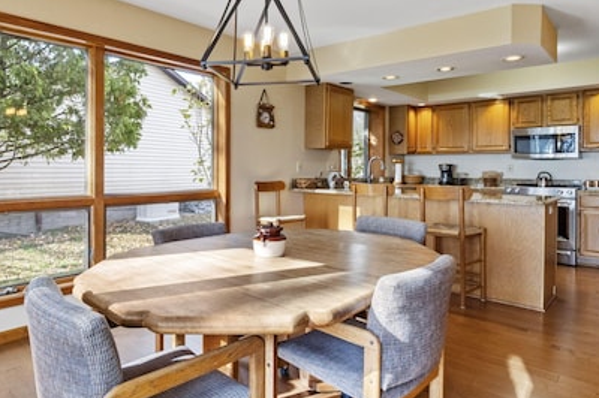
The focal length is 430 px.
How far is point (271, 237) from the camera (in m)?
2.076
